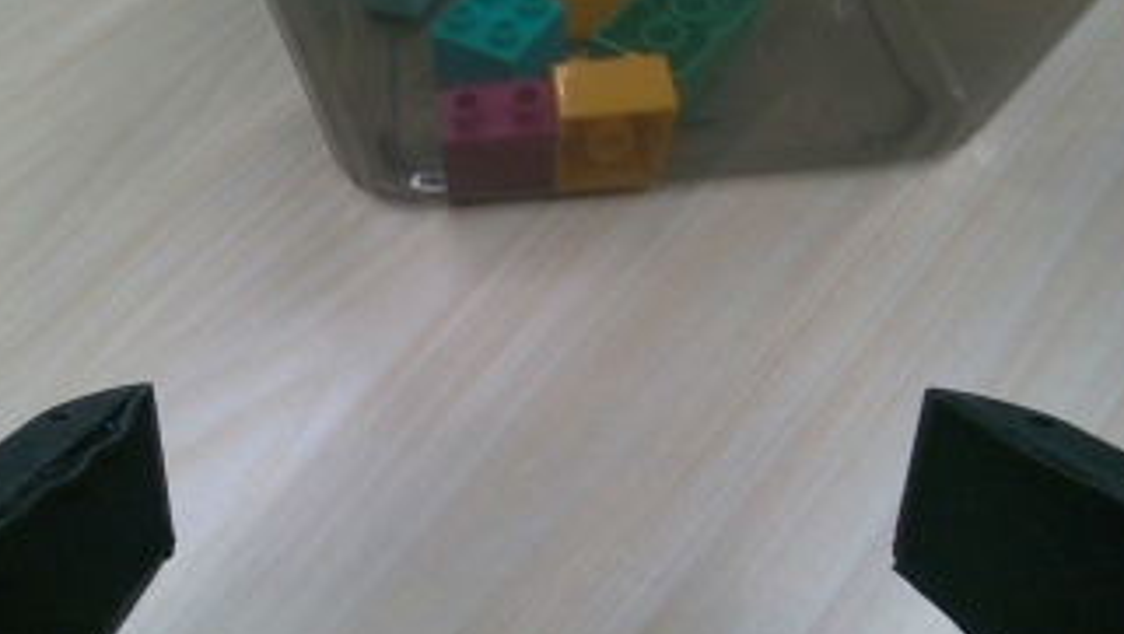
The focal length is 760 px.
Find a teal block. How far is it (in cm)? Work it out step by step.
Location: (502, 29)
Endpoints: (431, 35), (563, 22)
Apparent size = √((563 - 431)² + (35 - 22)²) = 133 px
Actual size ≈ 3.0 cm
Depth = focal length · actual size / apparent size = 760 · 3.0 / 133 = 17.1 cm
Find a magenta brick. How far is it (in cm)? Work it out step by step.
Location: (502, 124)
Endpoints: (444, 146), (555, 134)
Apparent size = √((555 - 444)² + (146 - 134)²) = 112 px
Actual size ≈ 3.0 cm
Depth = focal length · actual size / apparent size = 760 · 3.0 / 112 = 20.4 cm
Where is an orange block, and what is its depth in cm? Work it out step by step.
Location: (614, 92)
Endpoints: (563, 124), (675, 120)
Apparent size = √((675 - 563)² + (124 - 120)²) = 112 px
Actual size ≈ 3.0 cm
Depth = focal length · actual size / apparent size = 760 · 3.0 / 112 = 20.4 cm
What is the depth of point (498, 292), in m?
0.219
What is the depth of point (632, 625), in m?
0.172
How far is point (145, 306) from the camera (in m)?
0.227
